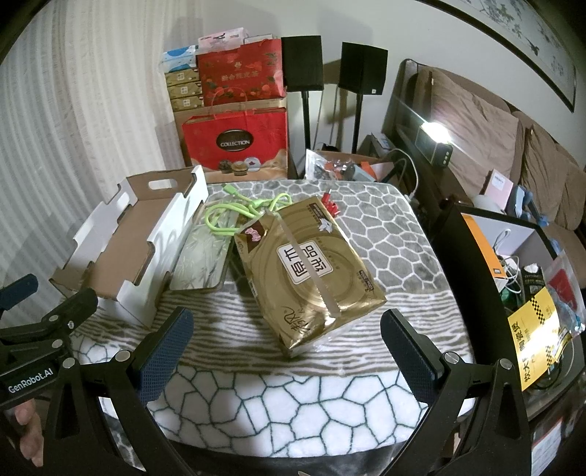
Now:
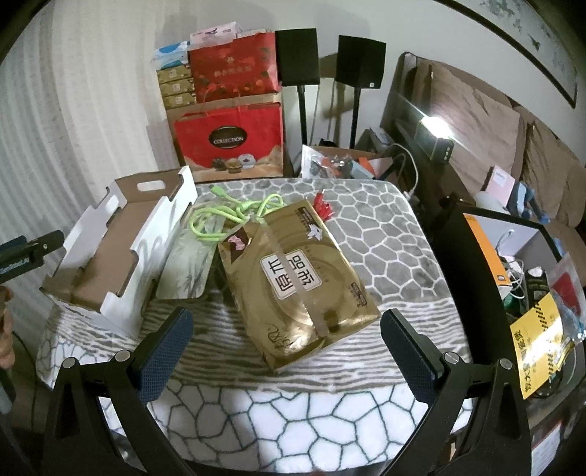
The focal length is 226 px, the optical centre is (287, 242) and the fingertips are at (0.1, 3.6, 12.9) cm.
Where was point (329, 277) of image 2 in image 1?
[339, 265]
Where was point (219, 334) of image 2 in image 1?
[233, 322]
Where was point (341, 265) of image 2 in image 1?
[350, 255]
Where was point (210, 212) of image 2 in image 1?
[224, 208]
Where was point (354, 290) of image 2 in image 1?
[362, 277]
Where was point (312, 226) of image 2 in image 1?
[322, 220]
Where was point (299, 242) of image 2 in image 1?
[310, 234]
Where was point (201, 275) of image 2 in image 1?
[215, 267]
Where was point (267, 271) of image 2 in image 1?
[283, 259]
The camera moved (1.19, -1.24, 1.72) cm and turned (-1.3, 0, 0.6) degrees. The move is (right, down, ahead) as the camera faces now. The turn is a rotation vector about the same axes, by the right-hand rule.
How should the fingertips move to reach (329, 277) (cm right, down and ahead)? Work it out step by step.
Match in image 1: (339, 265)
Lens distortion: small
With the camera's turn undone = (339, 265) rotated by (1.3, 0, -0.6) degrees = (339, 259)
Parallax in y = 259 - 277 = -18 px
Pixels from centre = 259 - 242 = 17 px
Depth = (focal length * move down - pixels from centre * move ahead) / parallax = (226 * (-1.24) - 17 * 1.72) / (-18) = (-280.24 - 29.24) / (-18) = -309.48 / (-18) = 17.2 cm
Right of the camera = (x - centre x) * depth / focal length = (329 - 287) * 17.2 / 226 = 3.2 cm
Down from the camera = (y - centre y) * depth / focal length = (277 - 242) * 17.2 / 226 = 2.7 cm
From the fingertips = (right, down, depth) - fingertips = (3.2, 2.7, 17.2) - (0.1, 3.6, 12.9) = (3.1, -0.9, 4.3) cm
Is that point where the fingertips would close? no
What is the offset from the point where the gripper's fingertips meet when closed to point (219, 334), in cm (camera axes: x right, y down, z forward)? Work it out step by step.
Match in image 1: (233, 322)
Lens distortion: too large to triangulate
Estimated depth ≈ 20.2 cm
Right of the camera ≈ -6.7 cm
Down from the camera ≈ 9.0 cm
From the fingertips = (right, down, depth) - fingertips = (-6.7, 9.0, 20.2) - (0.1, 3.6, 12.9) = (-6.8, 5.4, 7.3) cm
Is that point where the fingertips would close? no
